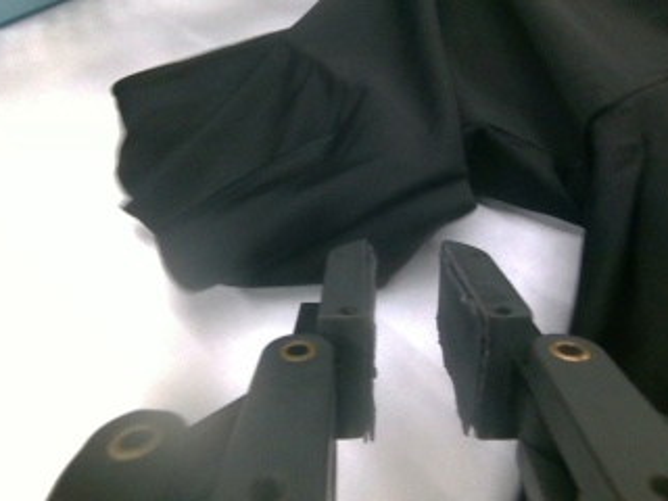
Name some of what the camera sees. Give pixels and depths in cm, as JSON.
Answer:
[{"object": "cloth", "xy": [320, 157], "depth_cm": 16.6}]

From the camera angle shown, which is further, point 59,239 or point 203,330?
point 59,239

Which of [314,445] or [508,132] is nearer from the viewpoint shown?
[314,445]

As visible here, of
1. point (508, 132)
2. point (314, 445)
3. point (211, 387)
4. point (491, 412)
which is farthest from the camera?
point (508, 132)

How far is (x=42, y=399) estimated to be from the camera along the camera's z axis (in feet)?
0.48

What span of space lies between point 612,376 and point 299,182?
0.12 metres

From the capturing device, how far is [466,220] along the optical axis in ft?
0.52

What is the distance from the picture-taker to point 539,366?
0.06 metres

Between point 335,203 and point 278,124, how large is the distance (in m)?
0.05

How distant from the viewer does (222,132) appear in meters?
0.17

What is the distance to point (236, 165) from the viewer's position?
0.557 feet

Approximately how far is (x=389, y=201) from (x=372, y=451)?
75 mm

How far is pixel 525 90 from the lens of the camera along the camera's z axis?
176 millimetres

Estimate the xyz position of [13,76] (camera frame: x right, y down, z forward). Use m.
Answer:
(-0.170, -0.093, 0.252)

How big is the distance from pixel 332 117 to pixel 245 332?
88 mm

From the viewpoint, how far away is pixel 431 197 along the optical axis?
14.9 centimetres

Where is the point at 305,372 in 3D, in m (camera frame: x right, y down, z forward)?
(-0.004, 0.017, 0.064)

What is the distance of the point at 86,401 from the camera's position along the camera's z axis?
14.4 centimetres
